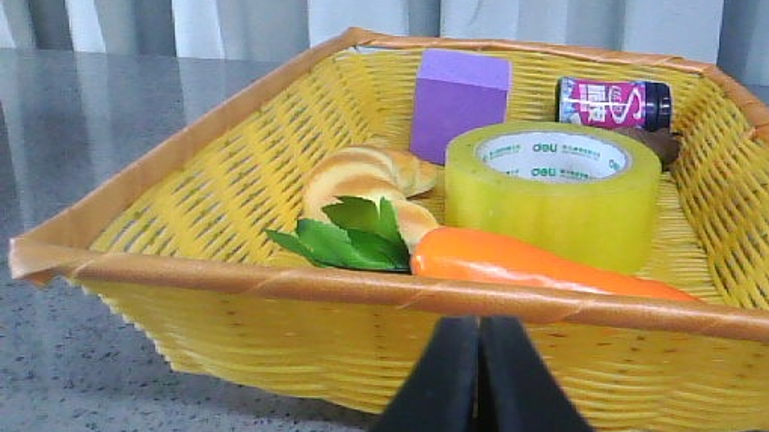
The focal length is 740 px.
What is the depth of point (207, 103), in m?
0.621
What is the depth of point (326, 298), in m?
0.215
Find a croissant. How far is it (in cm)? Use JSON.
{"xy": [364, 170], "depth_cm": 37.5}
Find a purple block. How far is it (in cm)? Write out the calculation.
Location: (460, 86)
Endpoints: (414, 102), (505, 115)
Size in the image = √((505 - 414)² + (115 - 102)²) = 92 px
Actual size ≈ 5.9 cm
Distance = focal length × actual size / size in the image = 740 × 5.9 / 92 = 47.5 cm
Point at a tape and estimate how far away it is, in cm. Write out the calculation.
Location: (570, 188)
Endpoints: (447, 160), (655, 211)
Size in the image = √((655 - 447)² + (211 - 160)²) = 214 px
Actual size ≈ 10.5 cm
Distance = focal length × actual size / size in the image = 740 × 10.5 / 214 = 36.3 cm
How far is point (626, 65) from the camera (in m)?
0.565
